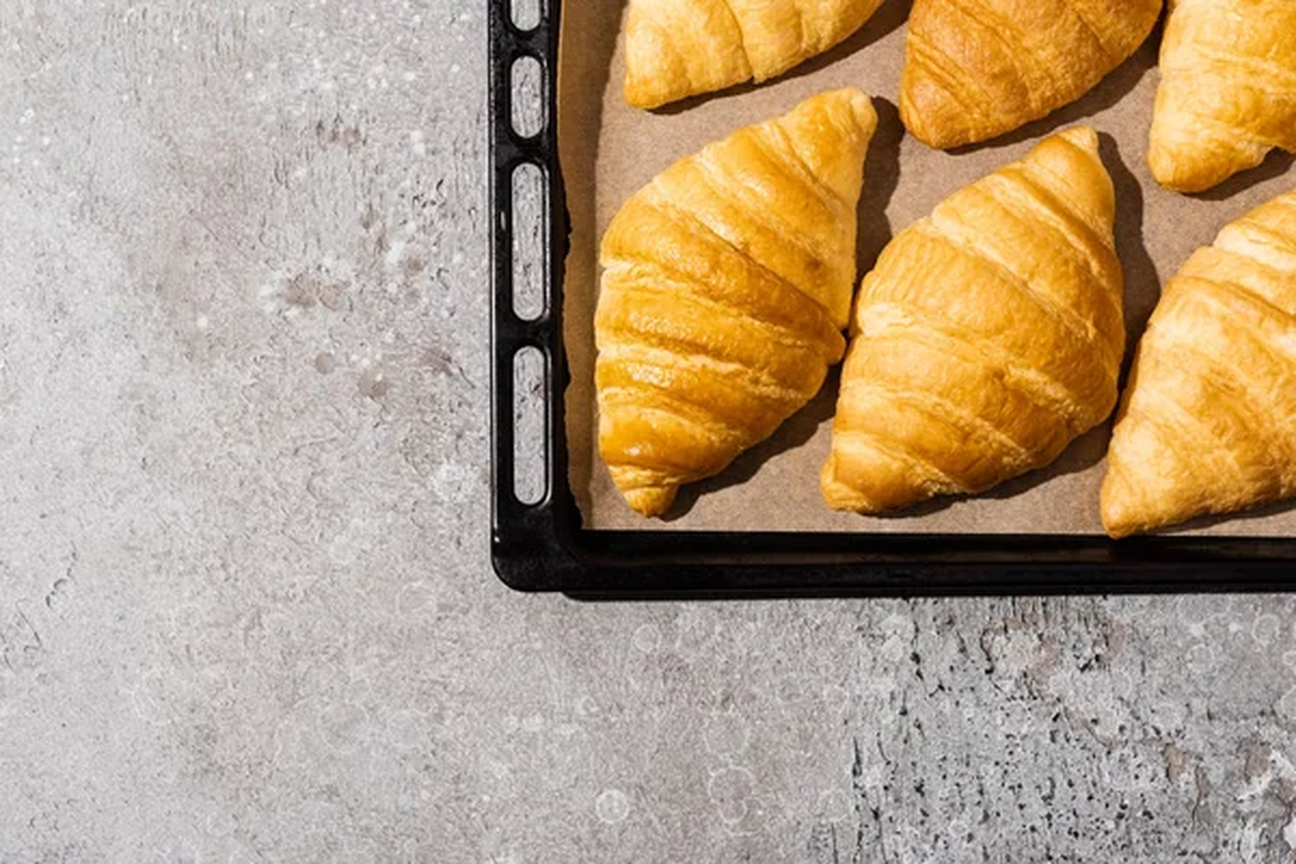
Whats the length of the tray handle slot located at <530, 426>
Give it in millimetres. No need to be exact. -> Around 46mm, longest side.
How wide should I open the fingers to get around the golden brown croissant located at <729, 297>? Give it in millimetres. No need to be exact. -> It's about 71mm across.
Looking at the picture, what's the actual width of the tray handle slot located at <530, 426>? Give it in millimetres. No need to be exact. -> The tray handle slot located at <530, 426>: about 8mm.
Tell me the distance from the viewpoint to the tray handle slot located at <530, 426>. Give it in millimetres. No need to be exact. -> 584mm.
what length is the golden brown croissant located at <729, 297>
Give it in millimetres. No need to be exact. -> Probably 122mm.
